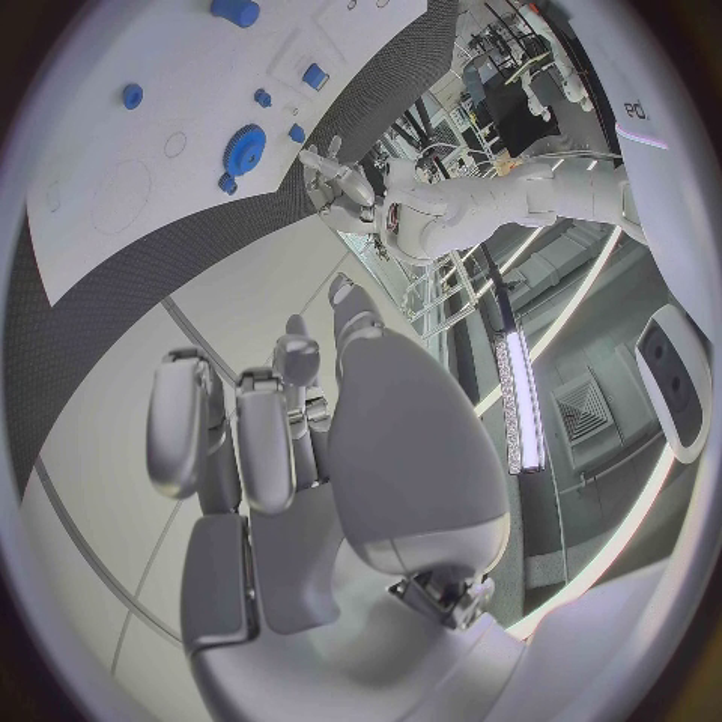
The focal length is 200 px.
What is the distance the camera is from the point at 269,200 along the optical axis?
0.368 m

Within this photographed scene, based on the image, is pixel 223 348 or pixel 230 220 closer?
pixel 230 220

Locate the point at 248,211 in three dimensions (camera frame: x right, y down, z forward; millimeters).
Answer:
(-210, -238, 334)

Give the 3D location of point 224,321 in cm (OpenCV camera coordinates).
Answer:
(-57.3, -13.9, 79.2)

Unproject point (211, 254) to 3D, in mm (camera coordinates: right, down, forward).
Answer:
(-285, -169, 327)

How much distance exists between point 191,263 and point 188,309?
0.543 meters

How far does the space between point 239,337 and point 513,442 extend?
3.590ft

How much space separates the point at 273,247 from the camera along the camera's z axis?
1017 mm

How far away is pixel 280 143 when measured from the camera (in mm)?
238

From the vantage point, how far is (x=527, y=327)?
236.6cm

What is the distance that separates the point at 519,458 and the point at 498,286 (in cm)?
48.9

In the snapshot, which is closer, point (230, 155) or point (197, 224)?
point (230, 155)

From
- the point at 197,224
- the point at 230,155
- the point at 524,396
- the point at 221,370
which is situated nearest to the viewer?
the point at 230,155

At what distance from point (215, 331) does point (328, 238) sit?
0.922 meters

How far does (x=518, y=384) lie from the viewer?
511 mm

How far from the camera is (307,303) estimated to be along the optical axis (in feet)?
3.906

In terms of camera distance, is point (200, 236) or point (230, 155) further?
point (200, 236)

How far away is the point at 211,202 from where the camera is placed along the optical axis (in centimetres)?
21.9

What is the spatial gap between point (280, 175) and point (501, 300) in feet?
2.466

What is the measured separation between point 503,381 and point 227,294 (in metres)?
1.127

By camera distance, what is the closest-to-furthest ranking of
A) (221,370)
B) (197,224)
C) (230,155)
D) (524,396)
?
(230,155)
(197,224)
(524,396)
(221,370)

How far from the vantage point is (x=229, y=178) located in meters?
0.195

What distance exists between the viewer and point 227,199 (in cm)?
24.8
